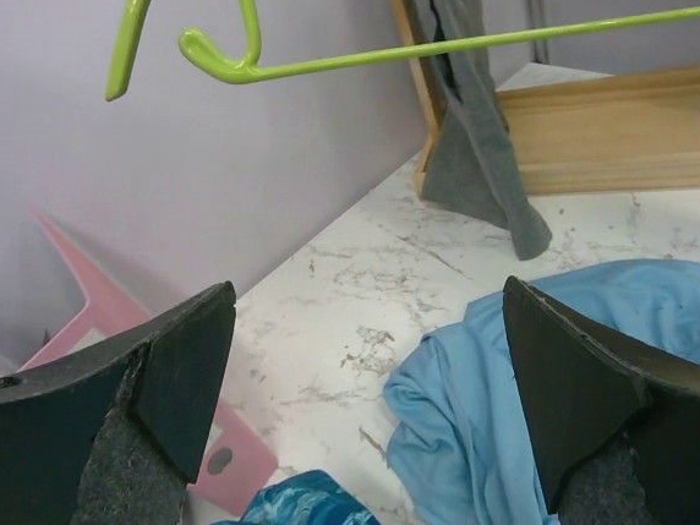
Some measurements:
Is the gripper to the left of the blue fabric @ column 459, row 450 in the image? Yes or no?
Yes.
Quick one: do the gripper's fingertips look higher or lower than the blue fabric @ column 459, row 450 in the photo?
Higher.
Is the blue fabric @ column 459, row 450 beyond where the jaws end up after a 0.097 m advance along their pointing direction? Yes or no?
No.
